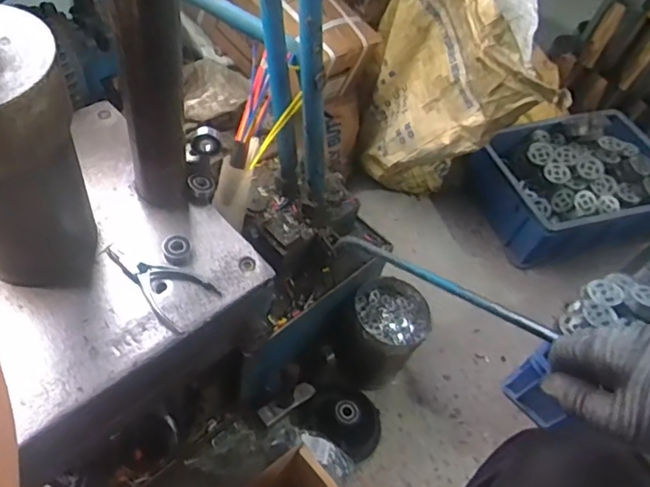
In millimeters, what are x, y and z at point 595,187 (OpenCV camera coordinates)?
(592, -123, 1328)

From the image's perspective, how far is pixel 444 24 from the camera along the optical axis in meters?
1.07

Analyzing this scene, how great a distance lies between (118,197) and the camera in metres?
0.65

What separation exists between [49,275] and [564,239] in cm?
111.5

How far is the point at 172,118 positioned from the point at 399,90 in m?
0.72

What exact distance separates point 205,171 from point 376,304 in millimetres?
404

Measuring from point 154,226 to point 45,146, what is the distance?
0.713 feet

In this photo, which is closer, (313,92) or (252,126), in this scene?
(313,92)

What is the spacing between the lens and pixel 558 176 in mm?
1318

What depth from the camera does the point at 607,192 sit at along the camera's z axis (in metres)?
1.34

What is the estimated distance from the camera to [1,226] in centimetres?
48.6

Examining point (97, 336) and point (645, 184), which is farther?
point (645, 184)

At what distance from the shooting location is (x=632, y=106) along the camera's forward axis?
1.62 meters

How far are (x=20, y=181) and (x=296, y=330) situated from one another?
50.2 cm

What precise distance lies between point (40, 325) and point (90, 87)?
49.3 centimetres

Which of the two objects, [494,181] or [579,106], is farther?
[579,106]

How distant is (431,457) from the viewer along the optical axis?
1.01 meters

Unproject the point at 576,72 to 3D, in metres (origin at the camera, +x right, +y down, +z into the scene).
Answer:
(0.663, -0.463, 1.606)

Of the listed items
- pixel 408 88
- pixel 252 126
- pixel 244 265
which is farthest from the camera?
pixel 408 88

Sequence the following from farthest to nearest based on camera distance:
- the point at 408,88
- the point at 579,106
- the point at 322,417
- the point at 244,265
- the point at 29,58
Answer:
1. the point at 579,106
2. the point at 408,88
3. the point at 322,417
4. the point at 244,265
5. the point at 29,58

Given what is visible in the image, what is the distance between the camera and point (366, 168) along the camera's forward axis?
1322mm

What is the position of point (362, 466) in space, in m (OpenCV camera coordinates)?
(0.061, 0.394, 0.969)

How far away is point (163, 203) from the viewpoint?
642mm
